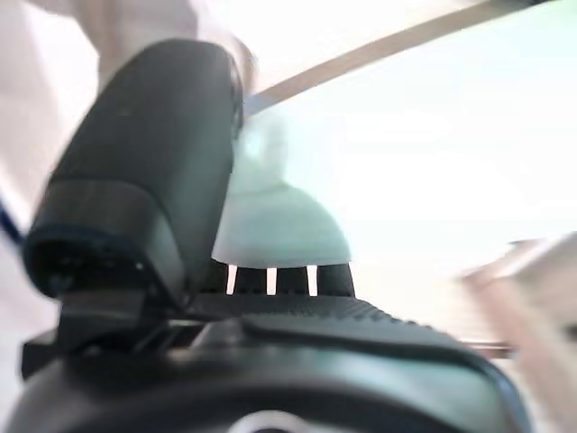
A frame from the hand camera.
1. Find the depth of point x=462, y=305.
26.4cm, roughly.
